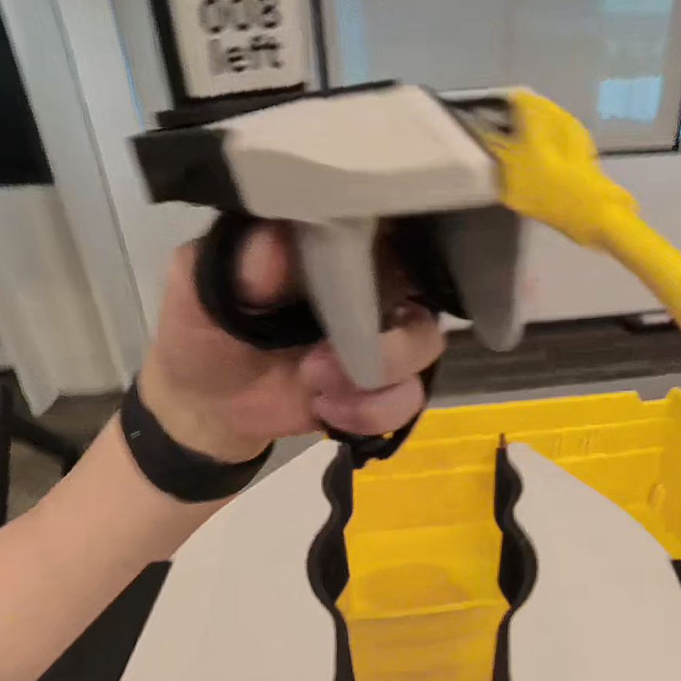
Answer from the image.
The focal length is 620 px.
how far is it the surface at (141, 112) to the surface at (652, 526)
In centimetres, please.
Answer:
268.2
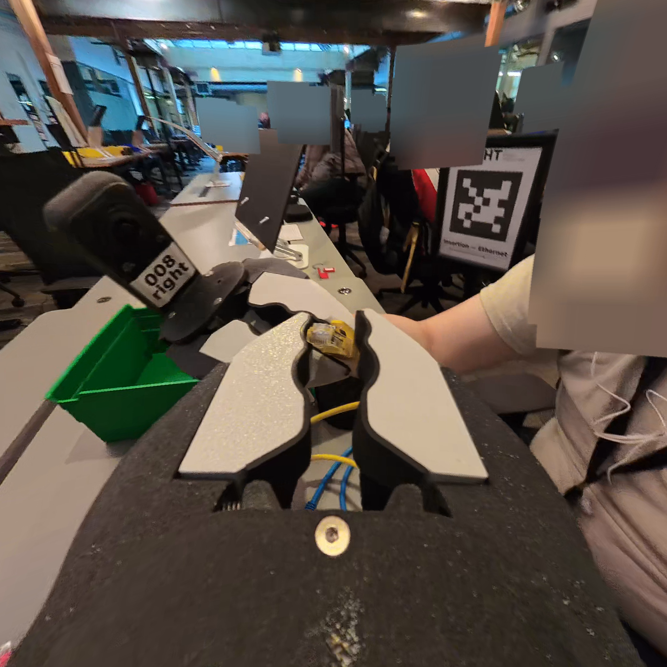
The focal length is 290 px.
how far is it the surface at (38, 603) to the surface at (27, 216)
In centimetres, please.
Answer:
130.6
